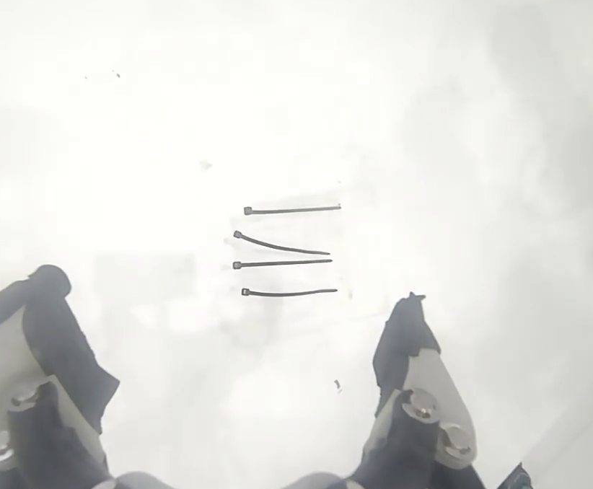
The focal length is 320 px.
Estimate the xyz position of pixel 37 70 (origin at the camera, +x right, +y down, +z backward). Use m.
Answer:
(-0.171, -0.114, -0.200)

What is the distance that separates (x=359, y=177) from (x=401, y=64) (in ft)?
0.307

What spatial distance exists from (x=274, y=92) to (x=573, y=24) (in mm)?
280

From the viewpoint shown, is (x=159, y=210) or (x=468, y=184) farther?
(x=468, y=184)

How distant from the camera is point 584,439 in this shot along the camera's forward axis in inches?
17.43

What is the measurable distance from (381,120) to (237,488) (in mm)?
324

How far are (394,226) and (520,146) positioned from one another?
0.459 ft

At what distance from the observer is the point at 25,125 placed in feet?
0.641

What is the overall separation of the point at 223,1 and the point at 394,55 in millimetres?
139

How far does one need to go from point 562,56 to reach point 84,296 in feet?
1.480

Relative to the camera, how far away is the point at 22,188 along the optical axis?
193 millimetres

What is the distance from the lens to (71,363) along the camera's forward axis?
0.080m

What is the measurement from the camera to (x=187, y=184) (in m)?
0.234

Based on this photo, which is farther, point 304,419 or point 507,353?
point 507,353

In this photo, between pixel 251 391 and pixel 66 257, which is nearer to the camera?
pixel 66 257

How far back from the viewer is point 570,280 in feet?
1.198

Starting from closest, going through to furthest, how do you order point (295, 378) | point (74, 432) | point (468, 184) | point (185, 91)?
point (74, 432)
point (185, 91)
point (295, 378)
point (468, 184)

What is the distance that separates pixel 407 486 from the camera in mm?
67

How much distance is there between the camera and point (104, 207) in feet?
0.694

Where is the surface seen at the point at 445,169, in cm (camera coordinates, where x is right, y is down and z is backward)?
(12.0, -5.9, -31.7)

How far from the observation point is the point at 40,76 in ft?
0.659

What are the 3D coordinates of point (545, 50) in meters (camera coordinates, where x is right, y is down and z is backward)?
(0.205, -0.160, -0.354)

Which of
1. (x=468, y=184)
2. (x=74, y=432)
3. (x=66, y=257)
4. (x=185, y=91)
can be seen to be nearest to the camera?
(x=74, y=432)
